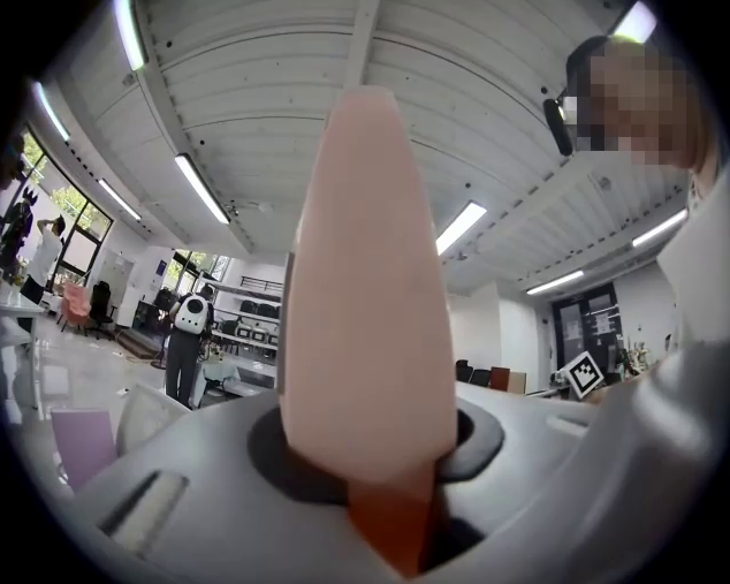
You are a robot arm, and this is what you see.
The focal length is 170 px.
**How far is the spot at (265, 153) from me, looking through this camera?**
1.395 m

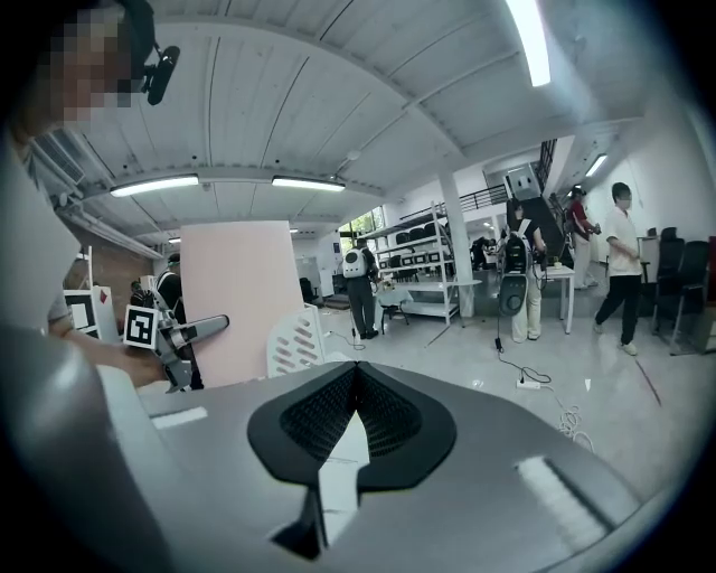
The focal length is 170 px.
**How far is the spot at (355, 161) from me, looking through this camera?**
2.454 m

